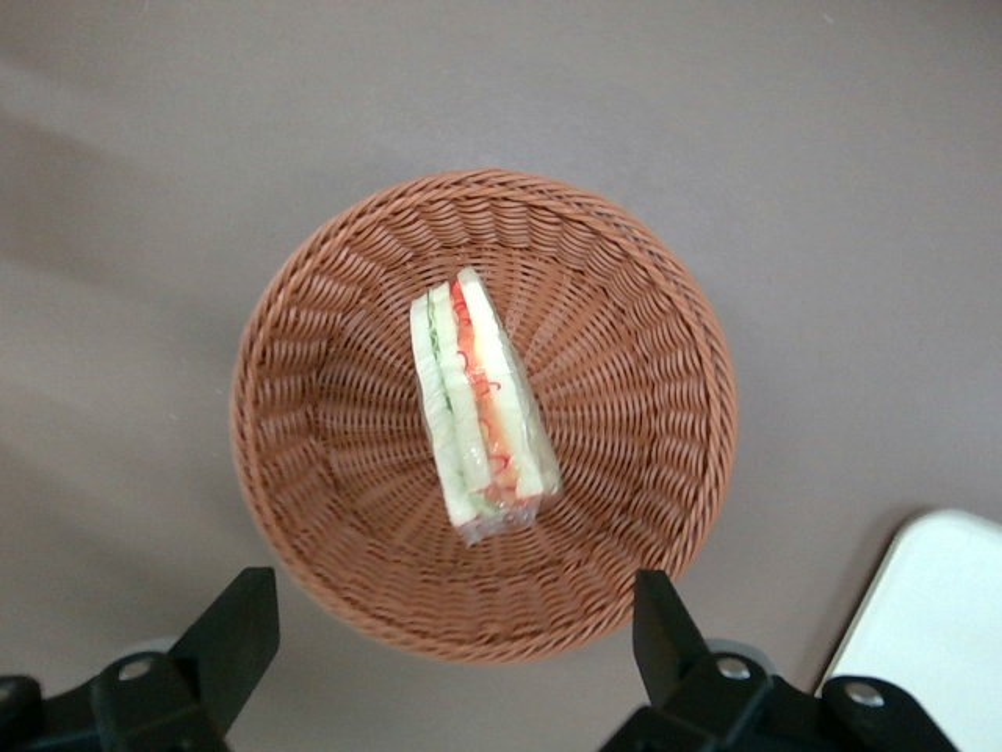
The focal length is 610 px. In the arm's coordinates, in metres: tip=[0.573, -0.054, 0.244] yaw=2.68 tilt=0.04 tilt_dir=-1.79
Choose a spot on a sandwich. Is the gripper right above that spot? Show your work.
Sandwich: pixel (478, 408)
Going straight down, the gripper lands at: (480, 463)
Error right in the image: about -0.001 m
Error up in the image: about 0.023 m
Image right, in the arm's axes = (cos(yaw), sin(yaw)) = (cos(2.68), sin(2.68)) = (-0.895, 0.445)
Image up, in the arm's axes = (-sin(yaw), cos(yaw)) = (-0.445, -0.895)
Move = error right * image right + error up * image up = -0.001 * (-0.895, 0.445) + 0.023 * (-0.445, -0.895) = (-0.009, -0.021) m
Goal = tip + move = (0.573, -0.054) + (-0.009, -0.021) = (0.564, -0.075) m
Distance to move = sqrt((-0.009)^2 + (-0.021)^2) = 0.023 m
Lined up (within 0.02 m)? 0.023 >= 0.02, so no
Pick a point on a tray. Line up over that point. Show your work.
Tray: pixel (932, 629)
Going straight down, the gripper lands at: (480, 463)
Error right in the image: about 0.313 m
Error up in the image: about -0.157 m
Image right, in the arm's axes = (cos(yaw), sin(yaw)) = (cos(2.68), sin(2.68)) = (-0.895, 0.445)
Image up, in the arm's axes = (-sin(yaw), cos(yaw)) = (-0.445, -0.895)
Move = error right * image right + error up * image up = 0.313 * (-0.895, 0.445) + (-0.157) * (-0.445, -0.895) = (-0.210, 0.280) m
Goal = tip + move = (0.573, -0.054) + (-0.210, 0.280) = (0.363, 0.226) m
Distance to move = sqrt((-0.210)^2 + 0.280^2) = 0.350 m
Lined up before moving (within 0.02 m)? 0.350 >= 0.02, so no
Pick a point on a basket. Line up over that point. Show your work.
Basket: pixel (313, 470)
Going straight down, the gripper lands at: (480, 463)
Error right in the image: about -0.113 m
Error up in the image: about -0.033 m
Image right, in the arm's axes = (cos(yaw), sin(yaw)) = (cos(2.68), sin(2.68)) = (-0.895, 0.445)
Image up, in the arm's axes = (-sin(yaw), cos(yaw)) = (-0.445, -0.895)
Move = error right * image right + error up * image up = -0.113 * (-0.895, 0.445) + (-0.033) * (-0.445, -0.895) = (0.116, -0.021) m
Goal = tip + move = (0.573, -0.054) + (0.116, -0.021) = (0.689, -0.075) m
Distance to move = sqrt(0.116^2 + (-0.021)^2) = 0.118 m
Lined up before moving (within 0.02 m)? 0.118 >= 0.02, so no
